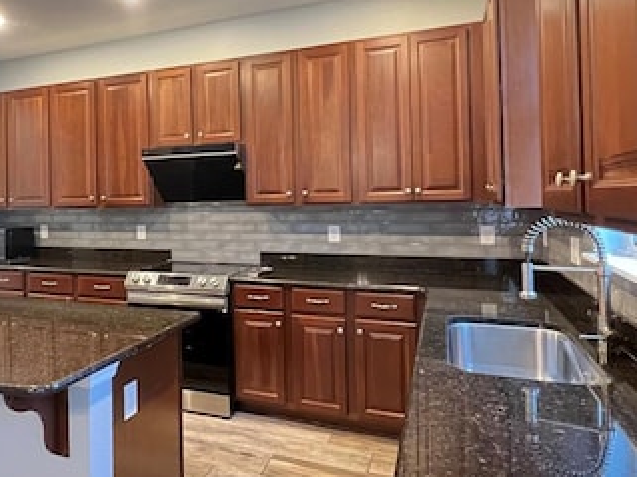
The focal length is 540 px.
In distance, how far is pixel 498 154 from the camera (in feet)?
8.57

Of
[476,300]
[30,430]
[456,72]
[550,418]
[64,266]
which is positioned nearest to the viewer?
[550,418]

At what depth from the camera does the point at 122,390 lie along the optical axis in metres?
1.88

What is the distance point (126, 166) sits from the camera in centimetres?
383

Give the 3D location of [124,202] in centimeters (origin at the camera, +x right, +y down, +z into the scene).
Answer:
(-147, -27, 386)

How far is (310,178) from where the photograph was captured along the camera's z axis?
3.54 meters

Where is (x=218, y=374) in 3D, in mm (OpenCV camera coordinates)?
(-652, 852, 3437)

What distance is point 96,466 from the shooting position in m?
1.74

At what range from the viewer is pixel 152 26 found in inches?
151

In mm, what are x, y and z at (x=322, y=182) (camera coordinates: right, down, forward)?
(-1, -366, 3529)

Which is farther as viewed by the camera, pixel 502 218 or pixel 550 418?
pixel 502 218

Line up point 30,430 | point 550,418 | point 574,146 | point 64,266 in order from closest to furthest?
point 574,146
point 550,418
point 30,430
point 64,266

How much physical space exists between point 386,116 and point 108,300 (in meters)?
2.24

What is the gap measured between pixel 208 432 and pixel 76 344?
1.68m

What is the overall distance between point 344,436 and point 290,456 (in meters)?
0.42

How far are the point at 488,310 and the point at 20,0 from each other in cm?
319

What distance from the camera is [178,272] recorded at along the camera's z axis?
3.72 m

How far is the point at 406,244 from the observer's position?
374 cm

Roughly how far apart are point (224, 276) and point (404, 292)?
42.9 inches

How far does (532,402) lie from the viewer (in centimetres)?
148

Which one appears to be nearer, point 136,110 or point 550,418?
point 550,418

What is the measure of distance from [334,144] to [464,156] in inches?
29.6

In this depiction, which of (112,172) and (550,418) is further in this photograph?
(112,172)
